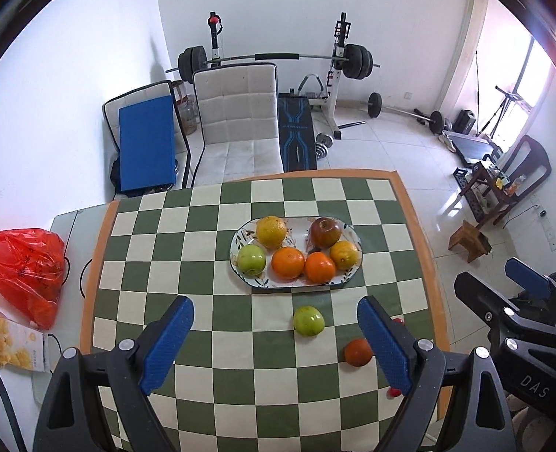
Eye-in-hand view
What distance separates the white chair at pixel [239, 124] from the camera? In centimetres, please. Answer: It's 107.8 cm away.
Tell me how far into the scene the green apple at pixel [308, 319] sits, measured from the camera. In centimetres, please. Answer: Its depth is about 37.2 cm.
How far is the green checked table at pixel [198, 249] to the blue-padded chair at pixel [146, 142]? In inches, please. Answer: It comes to 29.6 in.
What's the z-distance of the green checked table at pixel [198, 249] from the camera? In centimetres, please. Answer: About 49.1 cm from the camera.
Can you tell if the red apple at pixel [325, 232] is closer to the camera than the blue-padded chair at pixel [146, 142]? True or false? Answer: True
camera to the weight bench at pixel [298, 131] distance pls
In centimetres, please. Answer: It's roughly 163.0 cm from the lens.
